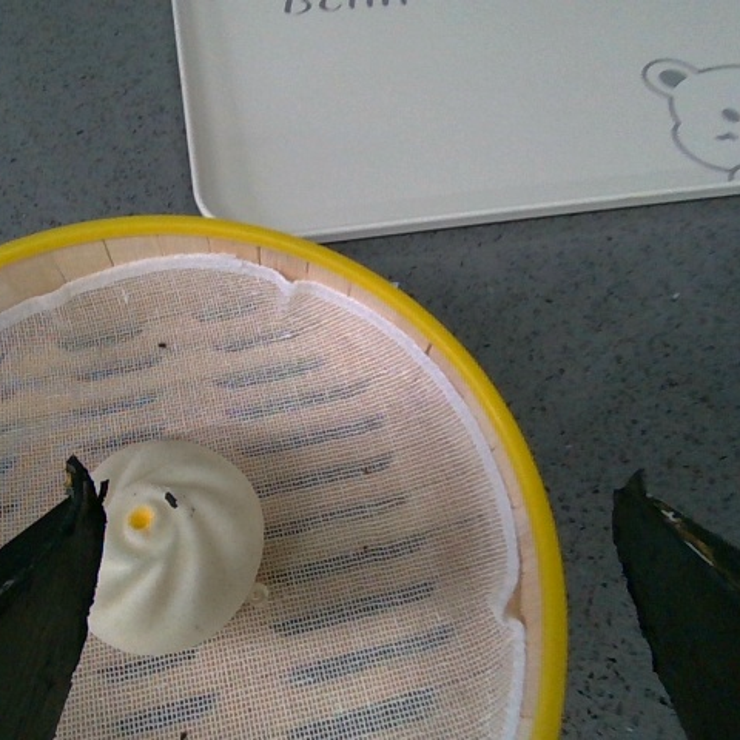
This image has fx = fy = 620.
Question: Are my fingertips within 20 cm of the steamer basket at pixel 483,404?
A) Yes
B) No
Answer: A) Yes

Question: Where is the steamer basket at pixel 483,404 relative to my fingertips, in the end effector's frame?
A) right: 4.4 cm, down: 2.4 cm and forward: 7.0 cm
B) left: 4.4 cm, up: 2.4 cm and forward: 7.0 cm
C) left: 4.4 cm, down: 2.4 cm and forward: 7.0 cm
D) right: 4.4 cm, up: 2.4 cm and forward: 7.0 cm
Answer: A) right: 4.4 cm, down: 2.4 cm and forward: 7.0 cm

